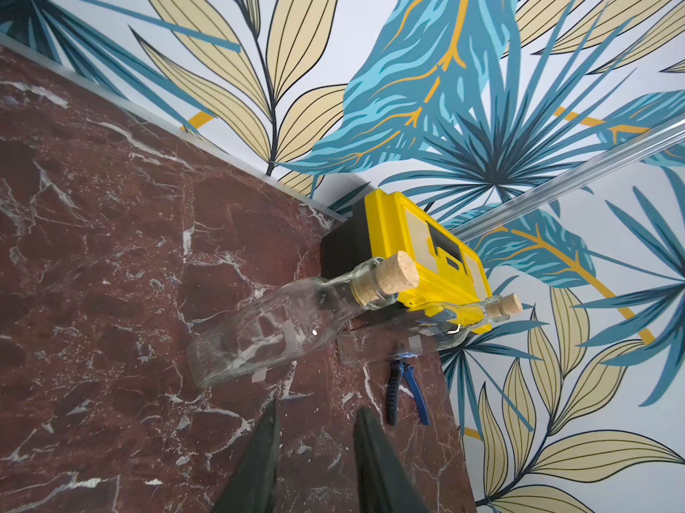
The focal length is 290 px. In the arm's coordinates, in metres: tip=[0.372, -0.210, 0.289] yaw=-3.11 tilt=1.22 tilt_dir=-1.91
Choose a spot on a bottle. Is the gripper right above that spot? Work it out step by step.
Bottle: at (293, 321)
Spot straight below the gripper: (103, 447)
Gap right in the image ≈ 0.055 m
Gap up in the image ≈ 0.070 m
Image right, in the arm's axes = (cos(yaw), sin(yaw)) = (cos(-3.11), sin(-3.11)) = (-1.000, -0.032)
Image up, in the arm's axes = (-sin(yaw), cos(yaw)) = (0.032, -1.000)
Move = gap right × image right + gap up × image up = 0.055 × (-1.000, -0.032) + 0.070 × (0.032, -1.000) = (-0.053, -0.072) m
New position = tip + move = (0.372, -0.210) + (-0.053, -0.072) = (0.319, -0.282) m
Distance to move = √((-0.053)² + (-0.072)²) = 0.089 m
Lined up (within 0.02 m)? 0.089 ≥ 0.02, so no
